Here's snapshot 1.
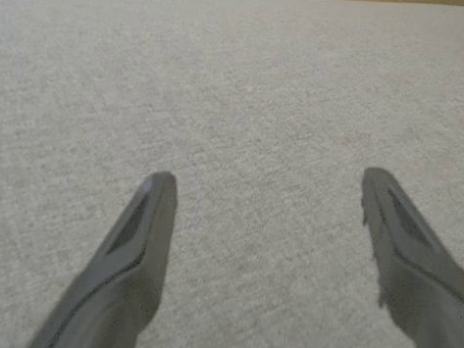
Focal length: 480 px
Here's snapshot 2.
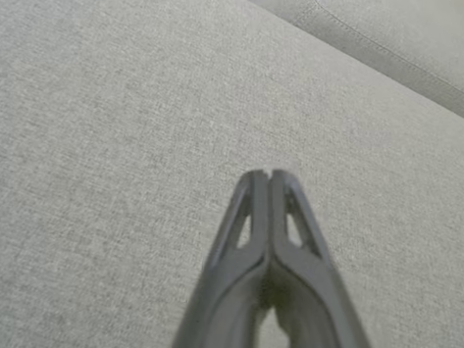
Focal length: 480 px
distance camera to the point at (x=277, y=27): 41.0 cm
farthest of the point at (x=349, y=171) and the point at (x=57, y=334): the point at (x=349, y=171)
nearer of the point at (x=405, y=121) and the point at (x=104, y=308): the point at (x=104, y=308)
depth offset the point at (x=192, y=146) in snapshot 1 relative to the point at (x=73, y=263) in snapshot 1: 4.4 cm
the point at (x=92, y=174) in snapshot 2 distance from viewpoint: 20.9 cm
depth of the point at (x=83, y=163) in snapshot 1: 15.3 cm
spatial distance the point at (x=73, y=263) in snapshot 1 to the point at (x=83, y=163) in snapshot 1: 3.8 cm
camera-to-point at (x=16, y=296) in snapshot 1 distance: 11.6 cm
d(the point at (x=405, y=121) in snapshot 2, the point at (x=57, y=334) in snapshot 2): 31.1 cm
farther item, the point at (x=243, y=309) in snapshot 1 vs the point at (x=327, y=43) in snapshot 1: the point at (x=327, y=43) in snapshot 1
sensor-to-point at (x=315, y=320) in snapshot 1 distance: 12.7 cm
